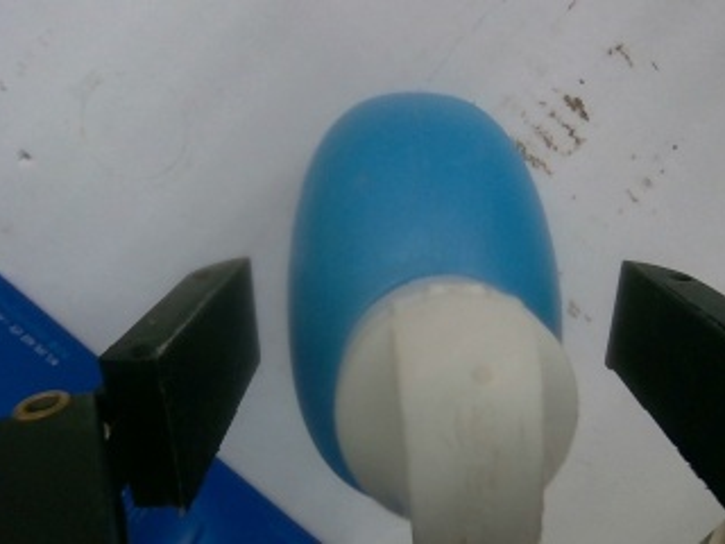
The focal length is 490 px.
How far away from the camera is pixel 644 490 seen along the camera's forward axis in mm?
272

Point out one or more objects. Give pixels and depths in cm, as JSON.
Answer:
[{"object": "white cap", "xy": [458, 402], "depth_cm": 5.5}]

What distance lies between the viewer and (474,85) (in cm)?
23.6

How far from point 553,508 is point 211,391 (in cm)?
25.8

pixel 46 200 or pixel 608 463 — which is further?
pixel 608 463

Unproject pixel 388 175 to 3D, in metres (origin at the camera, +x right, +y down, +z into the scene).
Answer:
(0.004, -0.016, 0.084)

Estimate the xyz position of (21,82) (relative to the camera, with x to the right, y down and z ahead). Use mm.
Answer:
(-158, -88, 235)

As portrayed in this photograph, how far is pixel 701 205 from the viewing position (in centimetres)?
24.6

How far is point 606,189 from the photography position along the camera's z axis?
244 mm

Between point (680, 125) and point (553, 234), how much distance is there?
84mm

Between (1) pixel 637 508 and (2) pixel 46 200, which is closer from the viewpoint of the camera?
(2) pixel 46 200

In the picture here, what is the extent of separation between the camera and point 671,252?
0.25m

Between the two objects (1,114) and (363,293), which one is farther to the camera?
(1,114)

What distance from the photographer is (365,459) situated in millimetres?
63

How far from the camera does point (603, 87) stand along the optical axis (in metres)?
0.24

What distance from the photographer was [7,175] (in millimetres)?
241

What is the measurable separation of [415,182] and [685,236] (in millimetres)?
232

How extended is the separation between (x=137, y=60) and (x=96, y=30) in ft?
0.07
